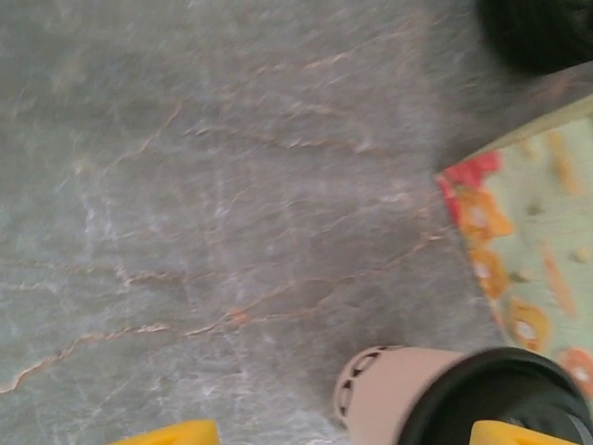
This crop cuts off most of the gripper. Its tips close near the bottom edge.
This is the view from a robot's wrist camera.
Can you confirm the cup at (407, 402) lies to the right of the end effector? Answer: yep
What is the forward (approach-axis) distance from the jaw tips to the cup at (407, 402)? In meters, please. A rough figure will do. Answer: about 0.06m
